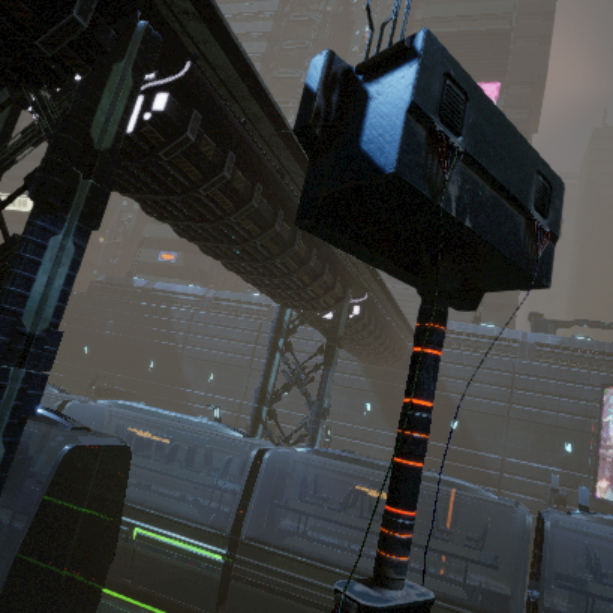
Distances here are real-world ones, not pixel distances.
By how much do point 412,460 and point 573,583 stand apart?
493 inches

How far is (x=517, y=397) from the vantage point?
28573 mm

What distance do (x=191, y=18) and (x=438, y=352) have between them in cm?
719

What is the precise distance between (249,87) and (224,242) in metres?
4.63

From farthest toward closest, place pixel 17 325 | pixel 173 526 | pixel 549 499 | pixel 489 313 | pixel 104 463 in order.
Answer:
pixel 489 313
pixel 549 499
pixel 173 526
pixel 104 463
pixel 17 325

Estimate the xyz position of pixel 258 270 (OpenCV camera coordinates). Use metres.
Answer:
(-1.45, -1.14, 15.37)

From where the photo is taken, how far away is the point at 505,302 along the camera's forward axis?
43.9 metres

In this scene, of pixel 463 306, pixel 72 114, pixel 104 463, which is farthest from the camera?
pixel 104 463

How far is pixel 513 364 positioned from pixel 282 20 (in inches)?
1989

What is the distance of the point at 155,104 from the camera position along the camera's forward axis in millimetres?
8620

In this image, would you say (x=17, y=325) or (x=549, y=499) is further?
(x=549, y=499)

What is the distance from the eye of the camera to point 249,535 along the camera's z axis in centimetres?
1484

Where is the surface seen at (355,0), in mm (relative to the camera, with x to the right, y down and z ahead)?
(6234, -37123, 57953)

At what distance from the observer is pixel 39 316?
731 centimetres

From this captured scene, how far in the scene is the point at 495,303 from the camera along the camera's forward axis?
44.6 m

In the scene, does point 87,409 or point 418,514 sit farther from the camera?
point 418,514

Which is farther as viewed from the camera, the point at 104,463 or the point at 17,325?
the point at 104,463

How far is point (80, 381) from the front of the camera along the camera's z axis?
4043 centimetres

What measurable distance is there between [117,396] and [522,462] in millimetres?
28120

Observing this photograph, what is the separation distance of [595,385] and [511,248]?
2810 cm

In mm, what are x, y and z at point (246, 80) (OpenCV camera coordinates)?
(-1101, -4322, 9287)

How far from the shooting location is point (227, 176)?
10.3 metres

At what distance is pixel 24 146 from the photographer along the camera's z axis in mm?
9064
